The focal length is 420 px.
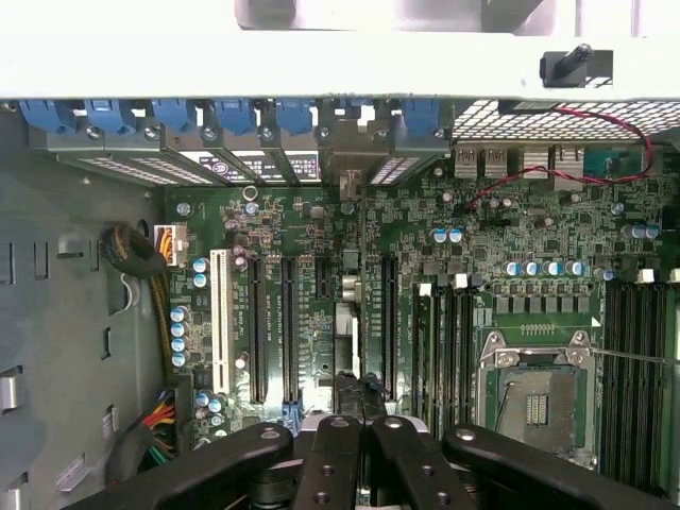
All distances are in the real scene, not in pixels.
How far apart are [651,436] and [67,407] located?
33.3 centimetres

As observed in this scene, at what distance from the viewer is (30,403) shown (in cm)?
14.8

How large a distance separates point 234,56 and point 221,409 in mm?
216

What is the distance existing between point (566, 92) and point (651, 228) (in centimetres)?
20.2

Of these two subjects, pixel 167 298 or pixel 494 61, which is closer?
pixel 494 61

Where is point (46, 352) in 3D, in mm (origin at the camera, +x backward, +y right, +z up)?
(-157, -111, -35)

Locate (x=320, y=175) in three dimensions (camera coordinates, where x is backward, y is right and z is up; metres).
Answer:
(-0.217, -0.010, 0.044)

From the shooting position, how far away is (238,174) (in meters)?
0.214

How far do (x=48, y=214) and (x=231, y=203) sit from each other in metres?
0.108

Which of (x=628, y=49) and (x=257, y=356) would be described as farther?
(x=257, y=356)

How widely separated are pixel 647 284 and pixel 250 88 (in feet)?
0.884

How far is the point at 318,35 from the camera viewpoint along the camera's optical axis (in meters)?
0.105

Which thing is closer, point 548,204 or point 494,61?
point 494,61

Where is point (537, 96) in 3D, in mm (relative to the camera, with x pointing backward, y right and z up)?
(-109, 52, 43)

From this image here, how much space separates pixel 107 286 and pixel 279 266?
95 millimetres

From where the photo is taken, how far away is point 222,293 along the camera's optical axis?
24.5cm

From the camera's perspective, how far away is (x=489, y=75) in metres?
0.107

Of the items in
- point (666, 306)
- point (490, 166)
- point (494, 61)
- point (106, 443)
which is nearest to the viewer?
point (494, 61)

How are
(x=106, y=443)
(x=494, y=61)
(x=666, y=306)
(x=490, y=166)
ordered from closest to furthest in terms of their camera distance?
(x=494, y=61) < (x=106, y=443) < (x=490, y=166) < (x=666, y=306)

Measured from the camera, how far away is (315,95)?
107 mm

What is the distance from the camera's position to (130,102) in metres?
0.138

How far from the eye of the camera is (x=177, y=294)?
25.6 centimetres

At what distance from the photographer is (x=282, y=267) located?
25.6 centimetres
